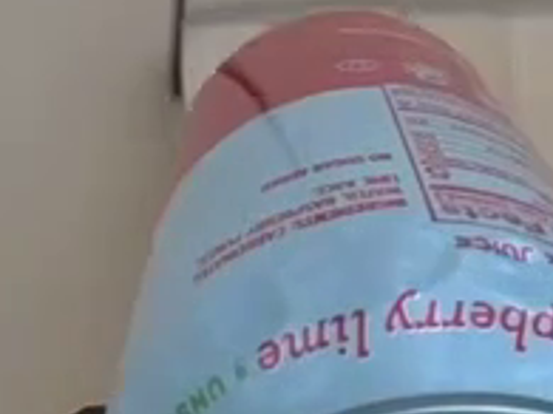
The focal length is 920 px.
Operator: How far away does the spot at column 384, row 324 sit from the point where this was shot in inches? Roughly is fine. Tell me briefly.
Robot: 3 in.
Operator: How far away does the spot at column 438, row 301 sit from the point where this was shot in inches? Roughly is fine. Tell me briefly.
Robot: 3 in.
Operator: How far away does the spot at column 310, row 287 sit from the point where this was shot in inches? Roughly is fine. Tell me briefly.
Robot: 3 in.
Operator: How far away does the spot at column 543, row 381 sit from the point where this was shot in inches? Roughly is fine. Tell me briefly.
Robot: 3 in.
